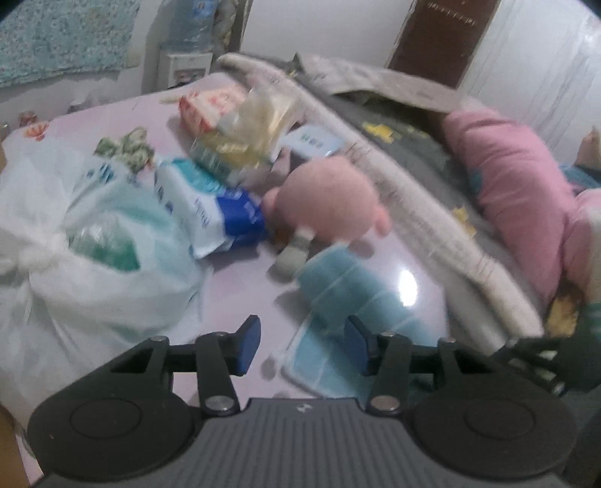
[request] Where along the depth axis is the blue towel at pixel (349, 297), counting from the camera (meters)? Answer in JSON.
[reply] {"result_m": 0.193}
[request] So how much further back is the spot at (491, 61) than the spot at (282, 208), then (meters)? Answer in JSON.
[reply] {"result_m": 1.285}
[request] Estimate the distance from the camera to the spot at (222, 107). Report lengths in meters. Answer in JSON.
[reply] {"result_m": 0.357}
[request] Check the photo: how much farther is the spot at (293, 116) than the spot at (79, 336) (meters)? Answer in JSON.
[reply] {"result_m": 0.193}
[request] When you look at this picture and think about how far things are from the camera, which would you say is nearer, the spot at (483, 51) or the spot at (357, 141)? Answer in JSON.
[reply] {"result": "spot at (357, 141)"}
